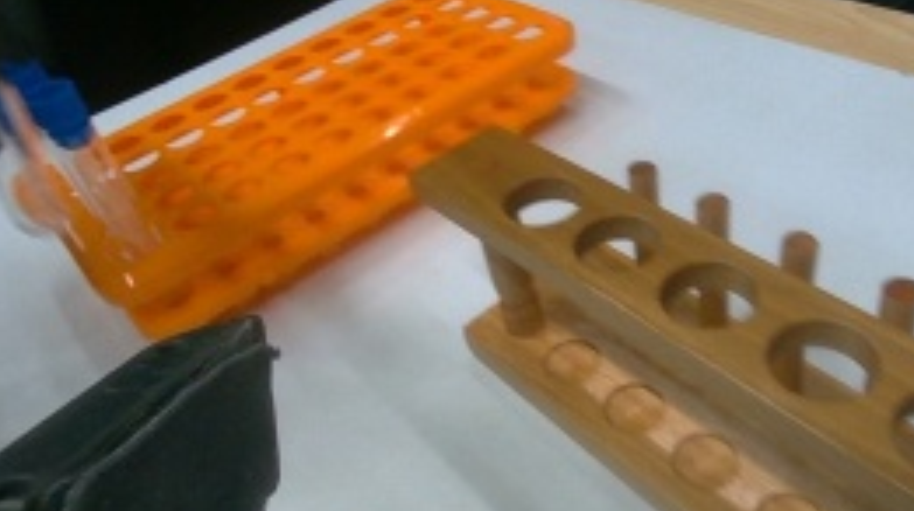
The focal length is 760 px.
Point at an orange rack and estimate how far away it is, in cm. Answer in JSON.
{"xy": [271, 162], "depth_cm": 32.7}
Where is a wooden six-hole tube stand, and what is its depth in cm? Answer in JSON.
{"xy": [754, 397], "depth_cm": 15.6}
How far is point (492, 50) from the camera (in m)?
0.374
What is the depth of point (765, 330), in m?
0.165
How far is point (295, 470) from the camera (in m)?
0.268
